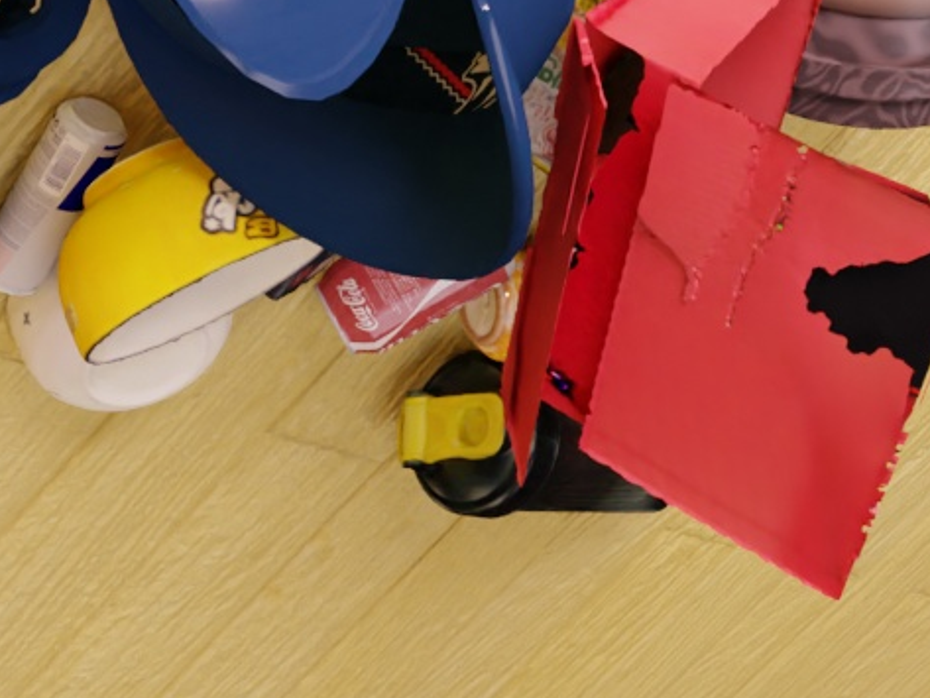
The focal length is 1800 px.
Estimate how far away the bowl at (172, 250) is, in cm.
78.6
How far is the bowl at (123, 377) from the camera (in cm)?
86.6
